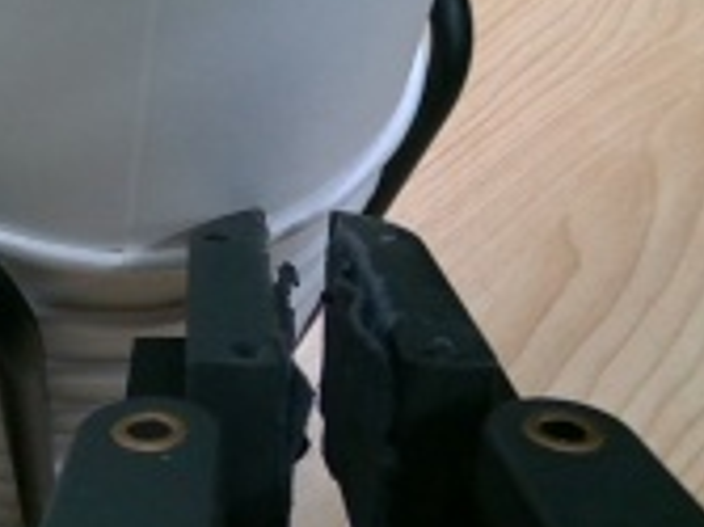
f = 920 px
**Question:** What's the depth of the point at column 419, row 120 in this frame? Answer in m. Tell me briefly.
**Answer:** 0.148m or so.

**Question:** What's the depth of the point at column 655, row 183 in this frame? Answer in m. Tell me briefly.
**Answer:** 0.323m or so.

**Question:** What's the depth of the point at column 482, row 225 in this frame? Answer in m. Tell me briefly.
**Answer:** 0.289m or so.

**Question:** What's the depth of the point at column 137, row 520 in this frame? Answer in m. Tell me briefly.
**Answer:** 0.061m or so.

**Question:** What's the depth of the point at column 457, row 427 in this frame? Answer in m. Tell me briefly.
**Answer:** 0.082m or so.

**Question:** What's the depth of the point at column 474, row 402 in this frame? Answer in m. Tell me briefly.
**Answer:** 0.081m or so.

